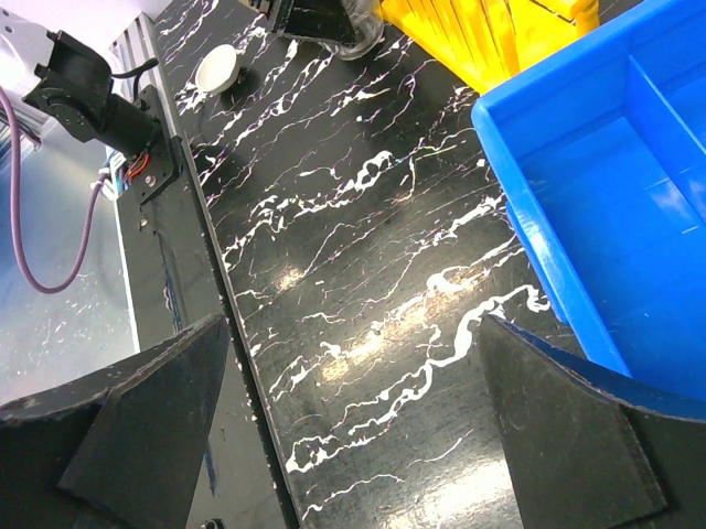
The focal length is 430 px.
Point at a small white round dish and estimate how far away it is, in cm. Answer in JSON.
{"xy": [218, 68], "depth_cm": 52.7}
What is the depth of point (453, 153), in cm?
35.2
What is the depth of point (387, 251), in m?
0.355
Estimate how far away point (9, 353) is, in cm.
60.6
